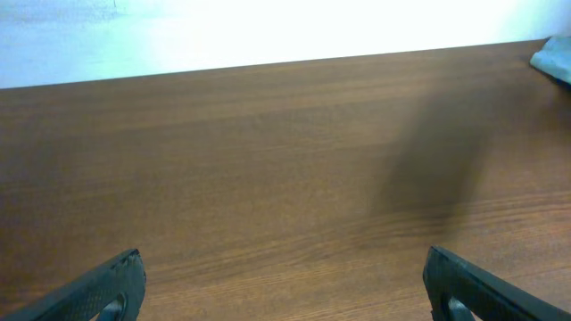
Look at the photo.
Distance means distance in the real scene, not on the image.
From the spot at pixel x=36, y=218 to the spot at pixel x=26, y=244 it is 3.6 cm.
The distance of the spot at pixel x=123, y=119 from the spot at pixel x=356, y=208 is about 41.0 cm.
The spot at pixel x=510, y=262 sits 35.8 cm from the camera.
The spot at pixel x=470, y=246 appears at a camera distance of 37.0 cm.
